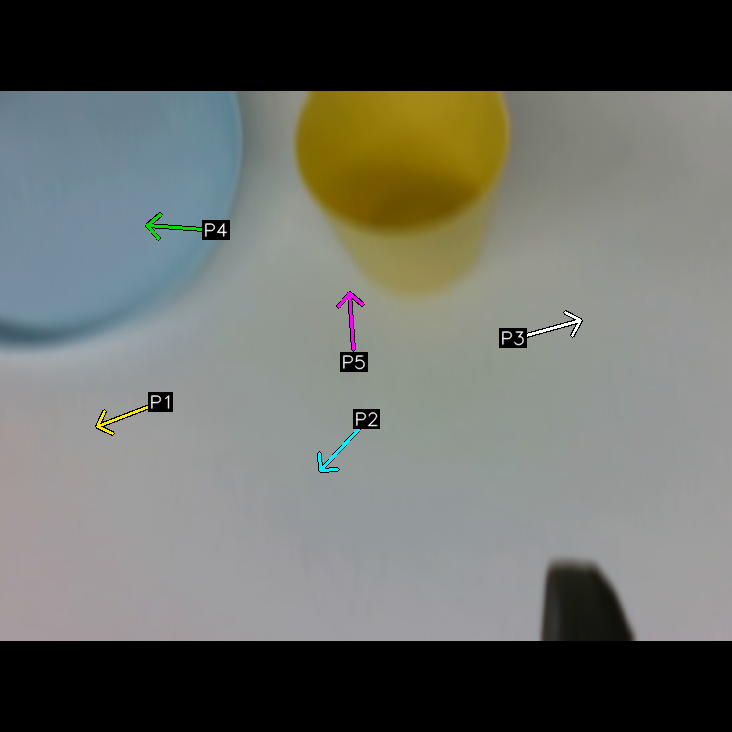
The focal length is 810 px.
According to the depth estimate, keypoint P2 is 36.8 cm from the camera.
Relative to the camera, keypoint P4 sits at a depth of 40.4 cm.
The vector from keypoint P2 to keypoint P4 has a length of 14.9 cm.
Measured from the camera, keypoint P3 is 37.1 cm away.
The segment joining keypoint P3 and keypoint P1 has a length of 22.9 cm.
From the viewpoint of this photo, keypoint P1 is 38.6 cm away.
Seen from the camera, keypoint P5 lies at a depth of 38.7 cm.
